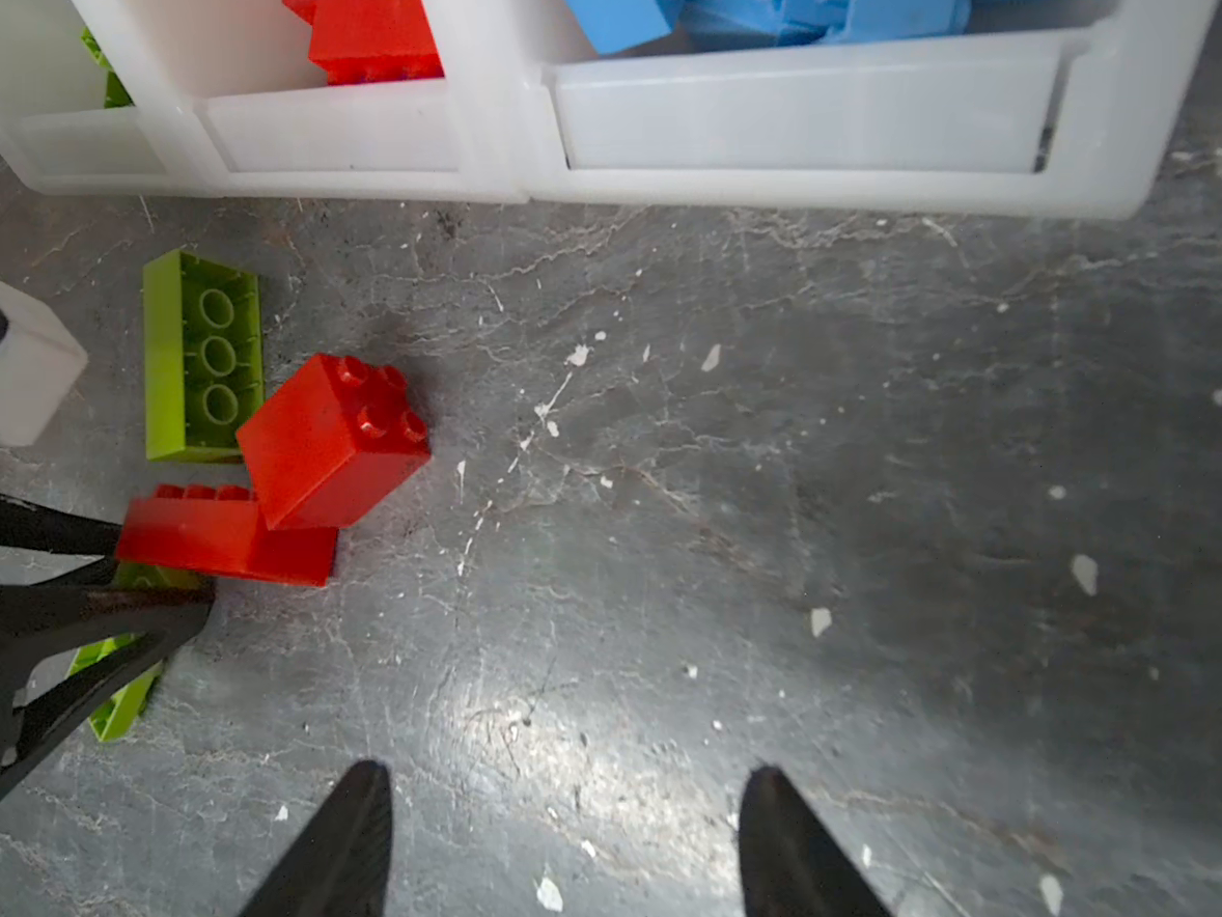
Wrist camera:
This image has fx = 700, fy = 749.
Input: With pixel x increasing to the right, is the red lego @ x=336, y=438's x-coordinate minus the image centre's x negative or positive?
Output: Negative
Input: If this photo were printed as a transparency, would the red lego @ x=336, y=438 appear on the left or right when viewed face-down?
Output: Right
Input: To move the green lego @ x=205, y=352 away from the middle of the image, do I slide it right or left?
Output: Left
